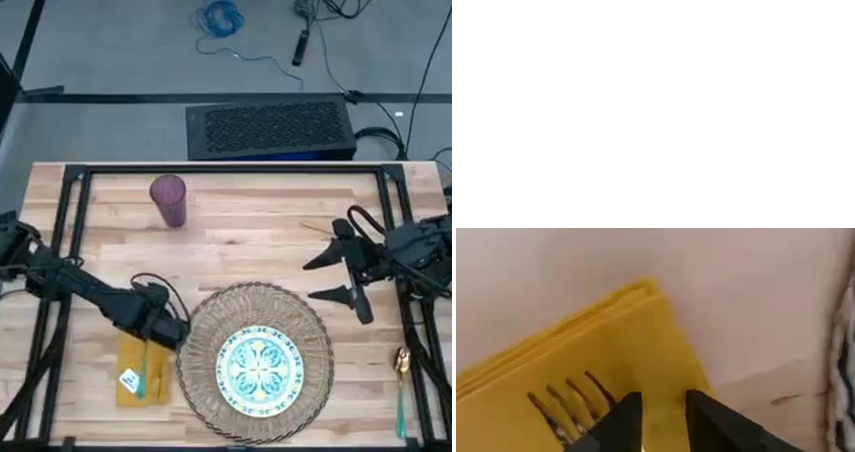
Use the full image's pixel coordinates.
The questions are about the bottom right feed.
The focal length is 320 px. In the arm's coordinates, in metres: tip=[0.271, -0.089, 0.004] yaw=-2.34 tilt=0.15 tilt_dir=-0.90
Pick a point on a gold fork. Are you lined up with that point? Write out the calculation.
Gold fork: at (567, 409)
Spot straight below the gripper: (664, 402)
Error right in the picture ≈ -0.035 m
Error up in the picture ≈ -0.002 m
Picture right, in the arm's axes = (cos(yaw), sin(yaw)) = (cos(-2.34), sin(-2.34)) = (-0.696, -0.718)
Picture up, in the arm's axes = (-sin(yaw), cos(yaw)) = (0.718, -0.696)
Move = error right * picture right + error up * picture up = -0.035 * (-0.696, -0.718) + (-0.002) * (0.718, -0.696) = (0.023, 0.027) m
New position = tip + move = (0.271, -0.089) + (0.023, 0.027) = (0.294, -0.062) m
Length of the move = sqrt(0.023^2 + 0.027^2) = 0.035 m
Lined up (within 0.02 m)? 0.035 >= 0.02, so no
